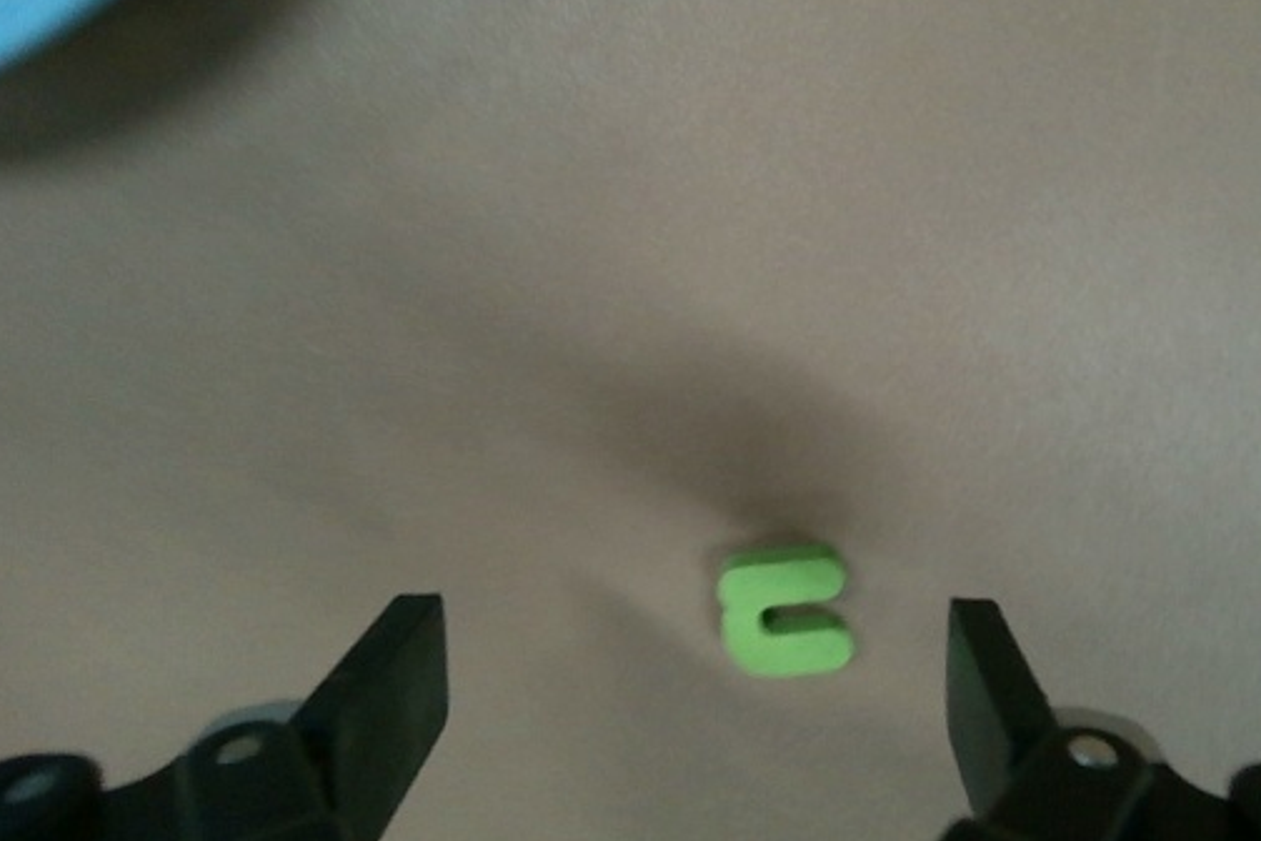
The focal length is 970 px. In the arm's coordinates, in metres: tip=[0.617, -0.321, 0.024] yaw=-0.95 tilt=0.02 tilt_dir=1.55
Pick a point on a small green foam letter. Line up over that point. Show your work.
Small green foam letter: pixel (779, 634)
Spot straight below the gripper: (706, 598)
Error right in the image ≈ 0.014 m
Error up in the image ≈ -0.004 m
Image right, in the arm's axes = (cos(yaw), sin(yaw)) = (cos(-0.95), sin(-0.95)) = (0.582, -0.813)
Image up, in the arm's axes = (-sin(yaw), cos(yaw)) = (0.813, 0.582)
Move = error right × image right + error up × image up = 0.014 × (0.582, -0.813) + (-0.004) × (0.813, 0.582) = (0.005, -0.014) m
Goal = tip + move = (0.617, -0.321) + (0.005, -0.014) = (0.622, -0.335) m
Distance to move = √(0.005² + (-0.014)²) = 0.015 m
Lined up before moving (within 0.02 m)? 0.015 < 0.02, so yes
